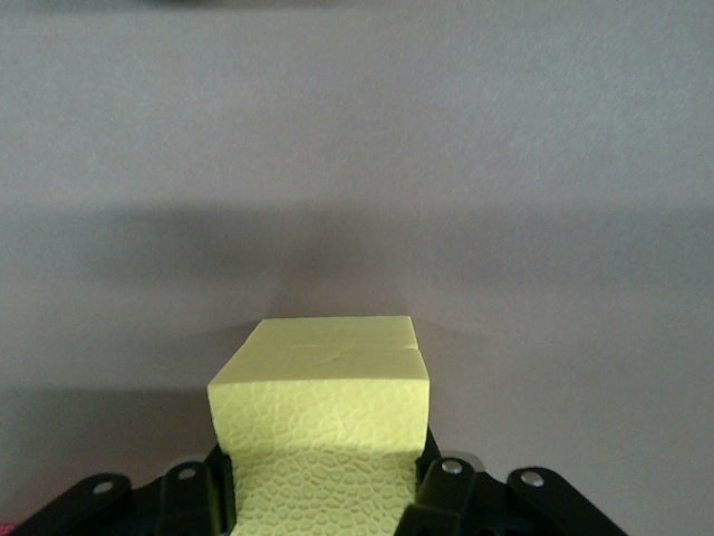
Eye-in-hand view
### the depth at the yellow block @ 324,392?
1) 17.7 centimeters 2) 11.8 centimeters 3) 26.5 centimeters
2

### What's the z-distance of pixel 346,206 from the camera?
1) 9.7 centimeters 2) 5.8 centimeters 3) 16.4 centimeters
3

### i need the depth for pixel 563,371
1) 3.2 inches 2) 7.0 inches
2

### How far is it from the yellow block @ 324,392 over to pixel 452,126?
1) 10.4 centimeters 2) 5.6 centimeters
1

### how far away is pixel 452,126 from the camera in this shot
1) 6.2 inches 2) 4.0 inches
1

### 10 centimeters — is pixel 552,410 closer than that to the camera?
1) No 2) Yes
1

